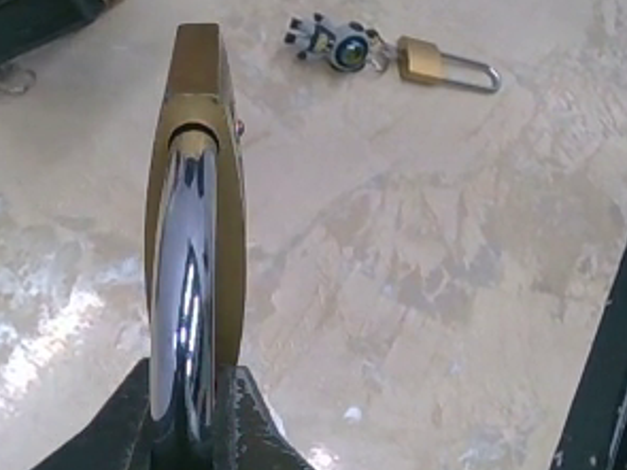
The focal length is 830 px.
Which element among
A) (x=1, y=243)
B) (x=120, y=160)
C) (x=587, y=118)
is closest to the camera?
(x=1, y=243)

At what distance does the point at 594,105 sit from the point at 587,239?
0.403 ft

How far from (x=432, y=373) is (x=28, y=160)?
23.6 cm

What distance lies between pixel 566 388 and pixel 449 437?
89 millimetres

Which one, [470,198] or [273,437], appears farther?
[470,198]

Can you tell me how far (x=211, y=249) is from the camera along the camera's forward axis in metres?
0.122

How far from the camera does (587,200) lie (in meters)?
0.565

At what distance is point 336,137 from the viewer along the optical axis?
49.7 centimetres

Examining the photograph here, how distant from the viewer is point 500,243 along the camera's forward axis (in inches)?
20.19

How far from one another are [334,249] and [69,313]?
5.98 inches

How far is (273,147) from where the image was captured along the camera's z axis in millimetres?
473

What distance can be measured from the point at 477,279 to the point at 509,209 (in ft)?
0.208

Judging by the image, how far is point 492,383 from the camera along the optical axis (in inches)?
18.12

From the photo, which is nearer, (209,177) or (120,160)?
(209,177)

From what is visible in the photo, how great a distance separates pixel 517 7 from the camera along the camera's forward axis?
638mm

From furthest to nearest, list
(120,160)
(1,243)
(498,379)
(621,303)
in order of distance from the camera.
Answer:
(621,303) → (498,379) → (120,160) → (1,243)

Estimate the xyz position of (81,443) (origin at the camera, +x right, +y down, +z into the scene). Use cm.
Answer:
(-2.9, 2.6, 10.1)

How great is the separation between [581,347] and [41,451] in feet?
1.471

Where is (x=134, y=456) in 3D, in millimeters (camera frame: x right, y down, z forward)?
(-22, 28, 101)

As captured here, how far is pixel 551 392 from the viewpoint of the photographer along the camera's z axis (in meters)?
0.475

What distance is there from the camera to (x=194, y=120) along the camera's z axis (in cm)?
14.0

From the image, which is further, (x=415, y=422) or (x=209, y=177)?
(x=415, y=422)

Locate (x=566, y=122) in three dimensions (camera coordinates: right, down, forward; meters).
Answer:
(0.176, -0.079, 0.597)
